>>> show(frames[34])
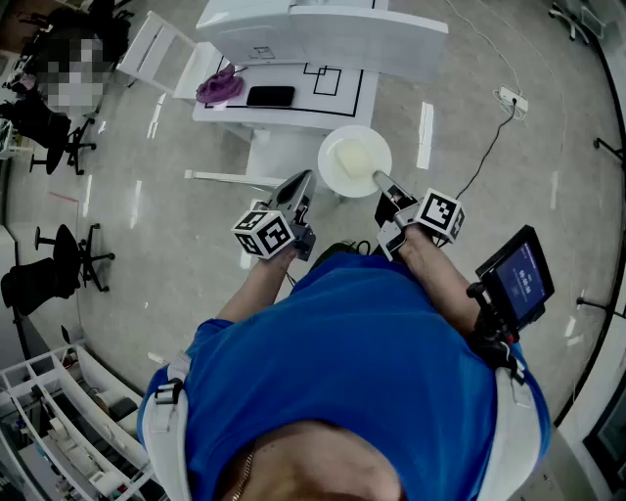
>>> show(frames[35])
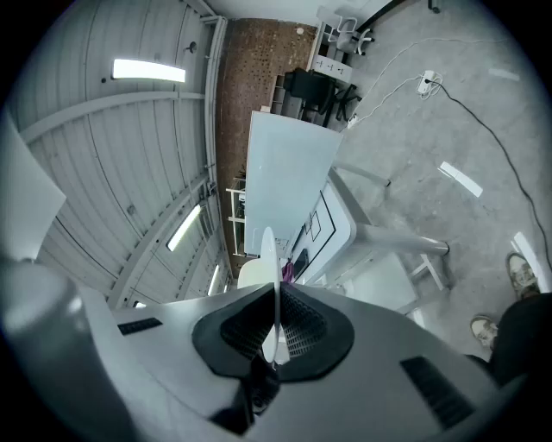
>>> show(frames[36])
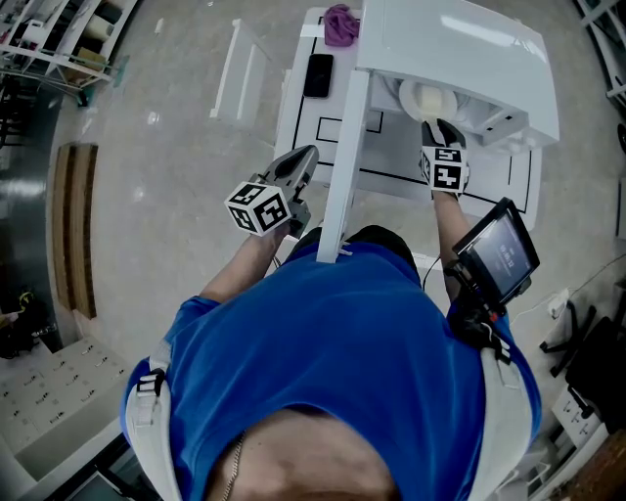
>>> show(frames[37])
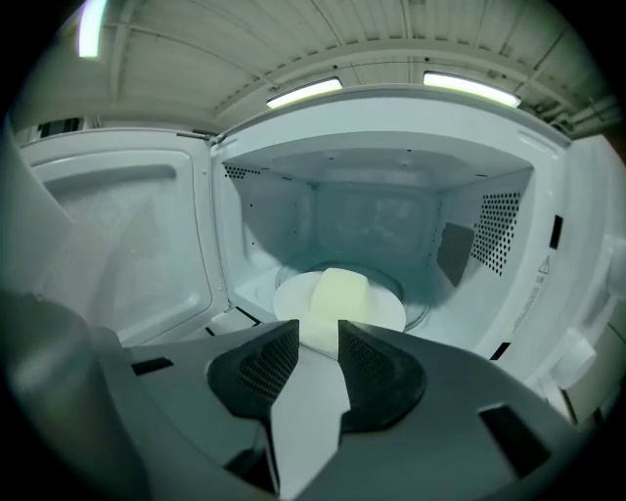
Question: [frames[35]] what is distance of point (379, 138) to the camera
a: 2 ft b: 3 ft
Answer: b: 3 ft

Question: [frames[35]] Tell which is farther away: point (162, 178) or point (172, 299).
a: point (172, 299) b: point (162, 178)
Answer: a: point (172, 299)

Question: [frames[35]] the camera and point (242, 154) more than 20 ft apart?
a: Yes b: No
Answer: b: No

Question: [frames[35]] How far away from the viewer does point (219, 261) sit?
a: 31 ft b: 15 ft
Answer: b: 15 ft

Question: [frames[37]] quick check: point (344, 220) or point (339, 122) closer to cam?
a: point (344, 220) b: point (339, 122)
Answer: b: point (339, 122)

